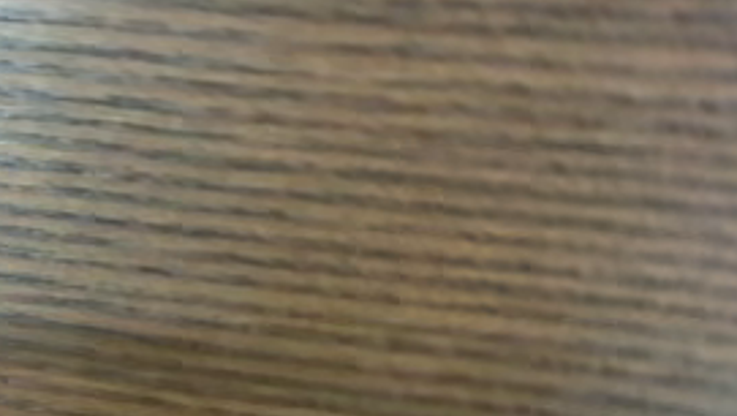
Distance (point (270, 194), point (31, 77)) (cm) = 2
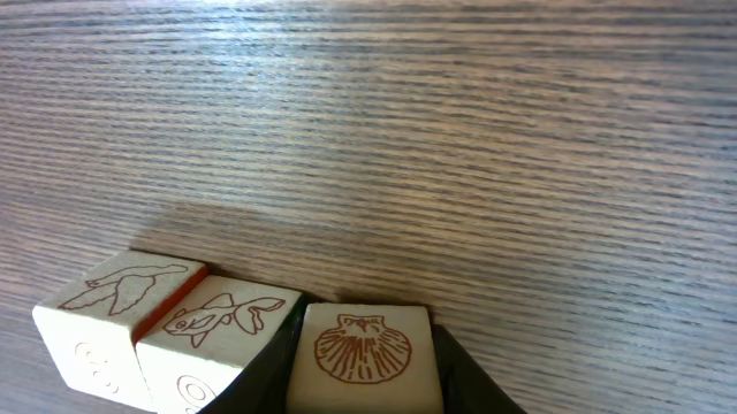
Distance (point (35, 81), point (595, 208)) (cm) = 14
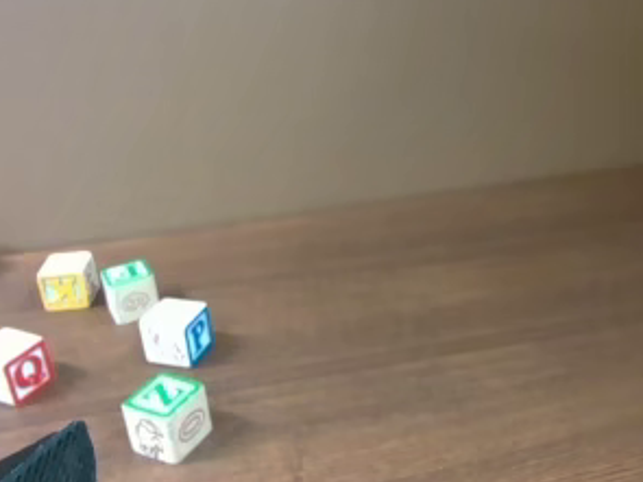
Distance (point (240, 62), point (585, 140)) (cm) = 34
